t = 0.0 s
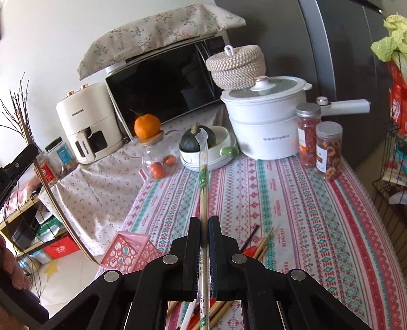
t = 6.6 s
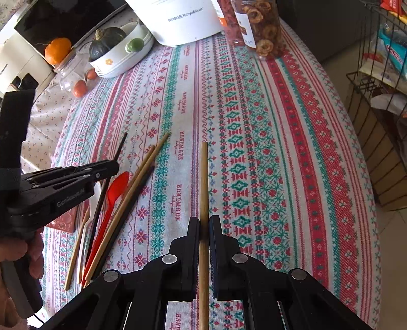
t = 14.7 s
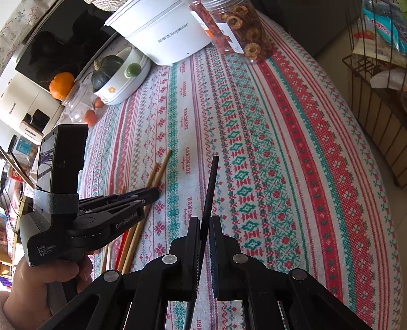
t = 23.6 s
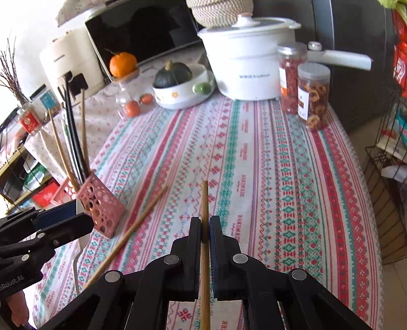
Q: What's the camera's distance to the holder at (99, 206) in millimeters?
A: I'd say 259 millimeters.
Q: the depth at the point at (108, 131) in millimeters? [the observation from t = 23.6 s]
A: 714 millimeters or so.
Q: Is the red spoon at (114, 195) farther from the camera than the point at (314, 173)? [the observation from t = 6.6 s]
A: yes
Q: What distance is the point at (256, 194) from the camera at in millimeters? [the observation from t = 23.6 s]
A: It's 267 millimeters away.
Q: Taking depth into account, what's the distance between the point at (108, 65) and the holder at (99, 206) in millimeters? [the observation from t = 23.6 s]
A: Around 511 millimeters, point to point.
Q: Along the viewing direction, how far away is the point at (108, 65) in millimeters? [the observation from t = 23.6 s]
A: About 506 millimeters from the camera.
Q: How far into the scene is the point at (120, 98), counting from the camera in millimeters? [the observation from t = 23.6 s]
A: I'd estimate 495 millimeters.
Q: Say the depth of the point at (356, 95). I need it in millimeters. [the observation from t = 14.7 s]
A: Maybe 286 millimeters.
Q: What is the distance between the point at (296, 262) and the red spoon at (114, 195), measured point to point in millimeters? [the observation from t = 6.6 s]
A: I get 225 millimeters.
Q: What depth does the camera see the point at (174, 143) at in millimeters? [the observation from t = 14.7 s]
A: Roughly 272 millimeters from the viewpoint.
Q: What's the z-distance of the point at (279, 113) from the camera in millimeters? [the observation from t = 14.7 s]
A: About 197 millimeters from the camera.
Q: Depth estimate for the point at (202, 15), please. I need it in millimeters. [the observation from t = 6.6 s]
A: Its depth is about 245 millimeters.
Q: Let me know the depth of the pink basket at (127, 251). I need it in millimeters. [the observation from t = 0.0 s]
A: 299 millimeters, roughly.
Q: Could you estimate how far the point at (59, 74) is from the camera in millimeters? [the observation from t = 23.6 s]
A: That's 482 millimeters.
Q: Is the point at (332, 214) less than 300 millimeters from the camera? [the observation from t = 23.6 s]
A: yes
